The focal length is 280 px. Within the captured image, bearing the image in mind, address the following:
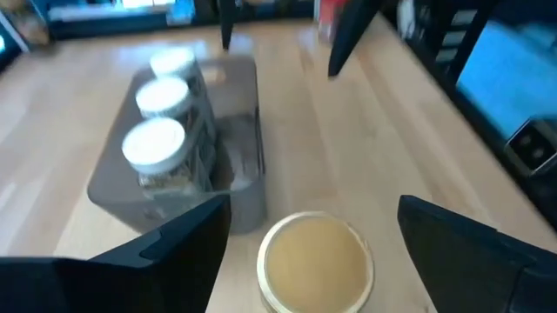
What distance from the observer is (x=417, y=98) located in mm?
393

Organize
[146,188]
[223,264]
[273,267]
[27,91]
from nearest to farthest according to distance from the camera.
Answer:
[273,267] → [146,188] → [223,264] → [27,91]

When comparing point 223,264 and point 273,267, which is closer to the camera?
point 273,267

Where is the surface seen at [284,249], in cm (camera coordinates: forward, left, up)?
(14.3, -0.2, -4.5)

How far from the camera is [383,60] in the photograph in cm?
46.1

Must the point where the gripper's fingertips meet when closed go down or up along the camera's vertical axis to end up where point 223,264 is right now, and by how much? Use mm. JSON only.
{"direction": "down", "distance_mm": 75}

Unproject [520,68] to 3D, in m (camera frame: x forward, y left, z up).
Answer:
(1.752, -1.507, 0.575)

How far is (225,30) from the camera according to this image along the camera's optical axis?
184mm

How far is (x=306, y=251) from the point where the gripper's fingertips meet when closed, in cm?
4.2

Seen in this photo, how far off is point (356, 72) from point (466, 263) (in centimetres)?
41.2

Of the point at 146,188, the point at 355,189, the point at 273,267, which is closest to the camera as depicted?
the point at 273,267

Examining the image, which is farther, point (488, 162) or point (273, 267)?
point (488, 162)

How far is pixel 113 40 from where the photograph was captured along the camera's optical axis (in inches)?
21.95

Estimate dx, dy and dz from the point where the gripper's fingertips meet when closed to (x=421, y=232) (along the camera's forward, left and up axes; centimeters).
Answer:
(-2.0, -3.5, -0.4)

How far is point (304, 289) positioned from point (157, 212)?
142mm

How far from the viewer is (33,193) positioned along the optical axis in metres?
0.316

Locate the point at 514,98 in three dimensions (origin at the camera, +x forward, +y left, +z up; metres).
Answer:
(1.571, -1.317, 0.344)

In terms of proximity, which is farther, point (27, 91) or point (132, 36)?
point (132, 36)

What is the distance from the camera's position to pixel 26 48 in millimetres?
511

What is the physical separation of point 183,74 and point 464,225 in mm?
260

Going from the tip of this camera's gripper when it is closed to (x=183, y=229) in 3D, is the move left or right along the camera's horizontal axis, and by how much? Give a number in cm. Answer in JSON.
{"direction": "left", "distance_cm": 3.6}

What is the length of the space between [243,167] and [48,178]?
9.11 inches

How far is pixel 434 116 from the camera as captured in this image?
36.8cm

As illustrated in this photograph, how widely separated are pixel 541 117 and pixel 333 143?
20.7cm

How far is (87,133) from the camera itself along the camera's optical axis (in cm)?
37.9

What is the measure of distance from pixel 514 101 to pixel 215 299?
194.6 cm

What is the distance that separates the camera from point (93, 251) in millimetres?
266
